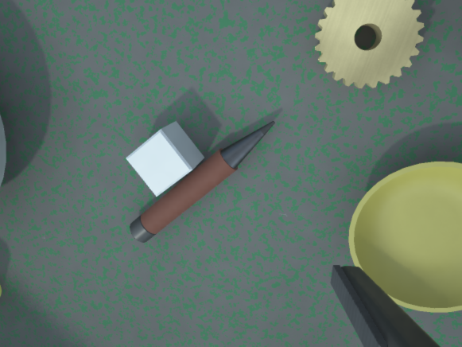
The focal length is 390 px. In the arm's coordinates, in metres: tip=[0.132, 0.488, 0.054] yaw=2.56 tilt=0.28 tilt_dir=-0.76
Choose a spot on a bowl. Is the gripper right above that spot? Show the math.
Bowl: at (440, 236)
Going straight down, the gripper lands at: (238, 155)
Error right in the picture ≈ 0.128 m
Error up in the picture ≈ -0.045 m
Picture right, in the arm's axes = (cos(yaw), sin(yaw)) = (cos(2.56), sin(2.56)) = (-0.836, 0.549)
Picture up, in the arm's axes = (-sin(yaw), cos(yaw)) = (-0.549, -0.836)
Move = error right * picture right + error up * picture up = 0.128 * (-0.836, 0.549) + (-0.045) * (-0.549, -0.836) = (-0.082, 0.108) m
Goal = tip + move = (0.132, 0.488) + (-0.082, 0.108) = (0.050, 0.596) m
Distance to move = sqrt((-0.082)^2 + 0.108^2) = 0.136 m
Lined up (within 0.02 m)? 0.136 >= 0.02, so no
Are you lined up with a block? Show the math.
Block: at (165, 157)
Going straight down, the gripper lands at: (238, 155)
Error right in the picture ≈ -0.044 m
Error up in the picture ≈ -0.001 m
Picture right, in the arm's axes = (cos(yaw), sin(yaw)) = (cos(2.56), sin(2.56)) = (-0.836, 0.549)
Picture up, in the arm's axes = (-sin(yaw), cos(yaw)) = (-0.549, -0.836)
Move = error right * picture right + error up * picture up = -0.044 * (-0.836, 0.549) + (-0.001) * (-0.549, -0.836) = (0.037, -0.023) m
Goal = tip + move = (0.132, 0.488) + (0.037, -0.023) = (0.169, 0.465) m
Distance to move = sqrt(0.037^2 + (-0.023)^2) = 0.044 m
Lined up (within 0.02 m)? 0.044 >= 0.02, so no
